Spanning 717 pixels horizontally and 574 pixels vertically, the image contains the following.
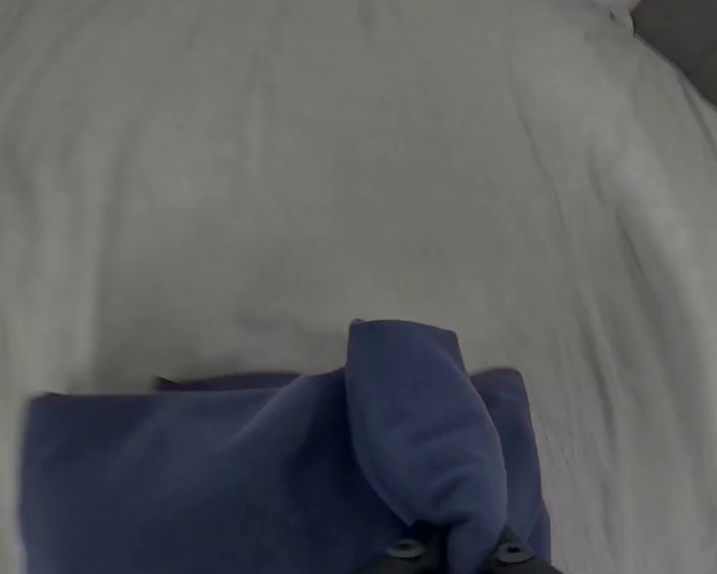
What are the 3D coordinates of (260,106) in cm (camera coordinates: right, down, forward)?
(-7.3, -12.5, 27.3)

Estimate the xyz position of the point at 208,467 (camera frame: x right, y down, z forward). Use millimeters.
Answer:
(-62, 67, 147)

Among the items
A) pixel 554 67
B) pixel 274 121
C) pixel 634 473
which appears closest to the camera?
pixel 634 473

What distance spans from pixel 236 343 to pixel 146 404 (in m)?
0.052

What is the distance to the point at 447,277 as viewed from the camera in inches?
9.33

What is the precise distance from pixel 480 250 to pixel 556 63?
1.192ft

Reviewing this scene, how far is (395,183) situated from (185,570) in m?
0.238

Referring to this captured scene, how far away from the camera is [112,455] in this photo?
0.145 metres

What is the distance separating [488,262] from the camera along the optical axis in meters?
0.250

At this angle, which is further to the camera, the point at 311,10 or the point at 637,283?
the point at 311,10

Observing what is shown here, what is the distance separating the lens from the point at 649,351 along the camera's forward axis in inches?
9.64

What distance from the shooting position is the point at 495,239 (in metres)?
0.261

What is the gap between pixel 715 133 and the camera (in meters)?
0.481

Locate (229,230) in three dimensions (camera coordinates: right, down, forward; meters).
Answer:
(-0.071, -0.032, 0.222)

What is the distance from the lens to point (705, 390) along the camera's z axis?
239mm

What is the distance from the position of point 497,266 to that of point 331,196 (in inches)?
4.41

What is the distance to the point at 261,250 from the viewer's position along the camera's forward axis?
22.1cm

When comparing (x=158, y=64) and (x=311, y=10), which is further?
(x=311, y=10)

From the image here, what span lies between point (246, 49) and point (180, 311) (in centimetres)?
23.0

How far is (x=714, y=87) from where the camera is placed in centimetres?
54.3

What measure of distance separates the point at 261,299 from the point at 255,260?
0.89 inches

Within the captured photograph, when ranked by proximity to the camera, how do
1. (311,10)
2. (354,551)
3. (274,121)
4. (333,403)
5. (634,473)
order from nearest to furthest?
1. (354,551)
2. (333,403)
3. (634,473)
4. (274,121)
5. (311,10)

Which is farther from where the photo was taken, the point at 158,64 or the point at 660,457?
the point at 158,64
